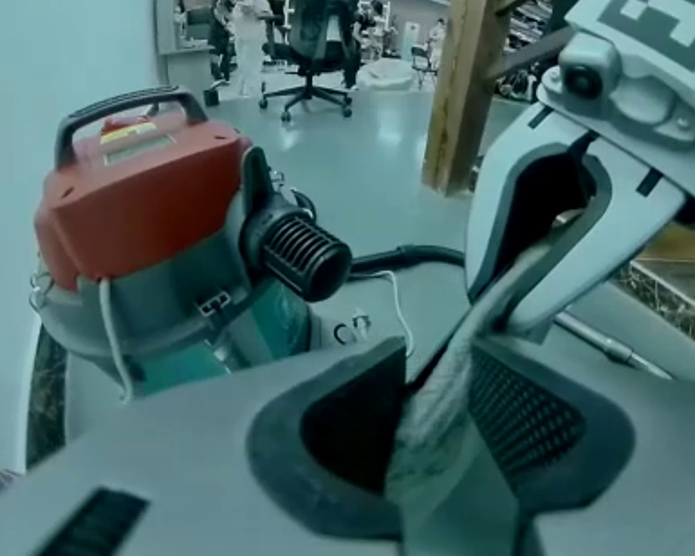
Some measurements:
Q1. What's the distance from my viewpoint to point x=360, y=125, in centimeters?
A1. about 156.1 cm

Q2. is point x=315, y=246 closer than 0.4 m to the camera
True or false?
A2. true

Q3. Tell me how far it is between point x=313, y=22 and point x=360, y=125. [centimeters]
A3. about 70.0 cm

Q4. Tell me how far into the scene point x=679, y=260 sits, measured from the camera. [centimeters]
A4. about 40.1 cm

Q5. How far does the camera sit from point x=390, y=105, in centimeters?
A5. about 201.6 cm

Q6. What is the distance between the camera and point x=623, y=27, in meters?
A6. about 0.040 m

